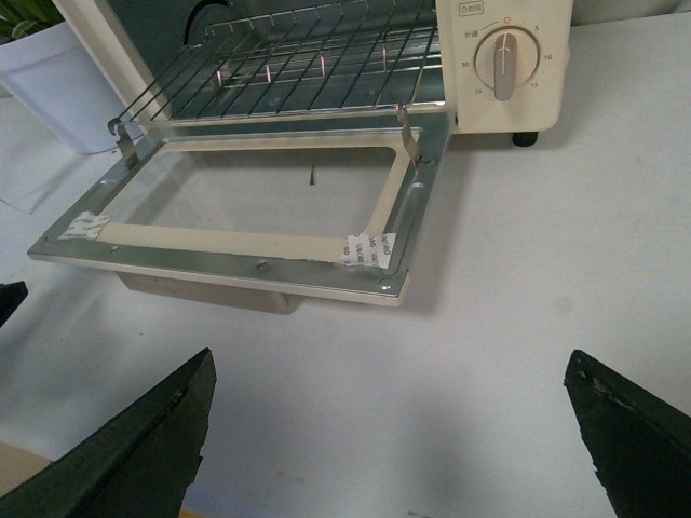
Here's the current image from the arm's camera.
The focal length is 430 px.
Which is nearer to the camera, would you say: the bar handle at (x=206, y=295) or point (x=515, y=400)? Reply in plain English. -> Point (x=515, y=400) is the nearer one.
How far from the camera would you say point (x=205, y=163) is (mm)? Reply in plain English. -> Maybe 414 millimeters.
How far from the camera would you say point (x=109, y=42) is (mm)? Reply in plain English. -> About 347 millimeters.
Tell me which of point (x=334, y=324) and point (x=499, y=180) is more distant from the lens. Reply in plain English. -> Point (x=499, y=180), it's more distant.
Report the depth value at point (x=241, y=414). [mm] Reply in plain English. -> Somewhere near 234 millimeters.
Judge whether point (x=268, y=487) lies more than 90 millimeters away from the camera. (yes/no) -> Yes.
